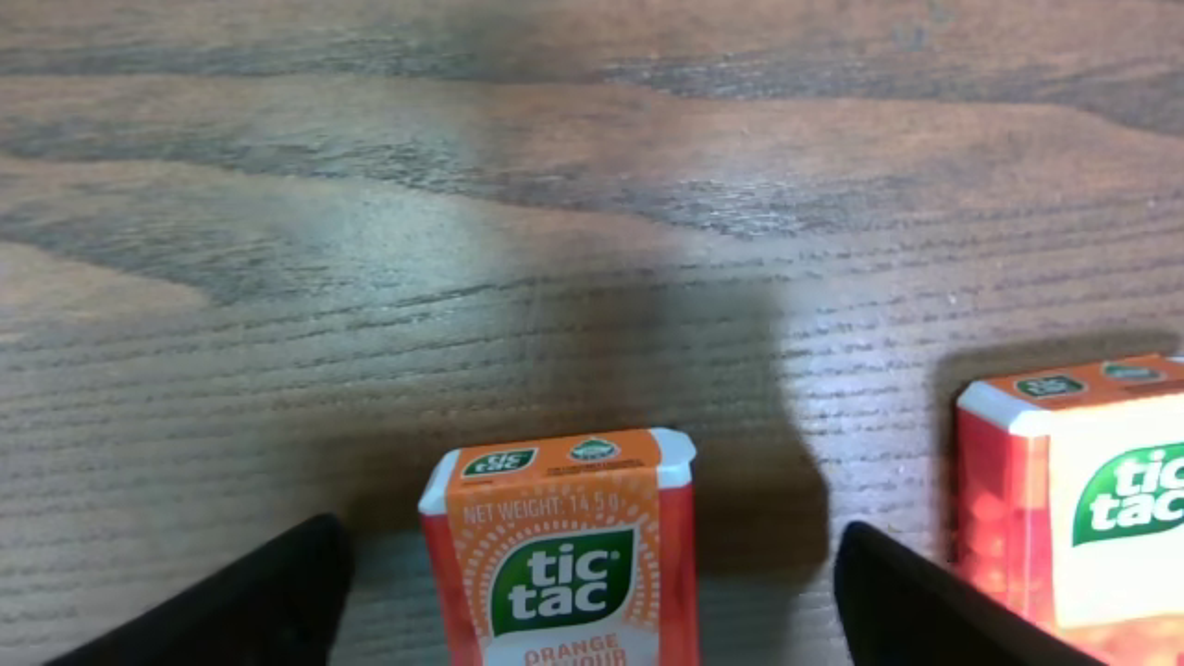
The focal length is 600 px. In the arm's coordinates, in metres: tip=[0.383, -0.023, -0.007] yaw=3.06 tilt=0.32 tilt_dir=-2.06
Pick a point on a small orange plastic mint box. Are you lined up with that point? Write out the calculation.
Small orange plastic mint box: at (561, 544)
Going straight down, the gripper lands at: (580, 556)
Error right in the picture ≈ -0.004 m
Error up in the picture ≈ 0.010 m
Picture right, in the arm's axes = (cos(yaw), sin(yaw)) = (cos(3.06), sin(3.06)) = (-0.997, 0.082)
Picture up, in the arm's axes = (-sin(yaw), cos(yaw)) = (-0.082, -0.997)
Move = error right · picture right + error up · picture up = -0.004 · (-0.997, 0.082) + 0.010 · (-0.082, -0.997) = (0.003, -0.010) m
New position = tip + move = (0.383, -0.023) + (0.003, -0.010) = (0.386, -0.033) m
Length of the move = √(0.003² + (-0.010)²) = 0.010 m
Lined up (within 0.02 m)? 0.010 < 0.02, so yes
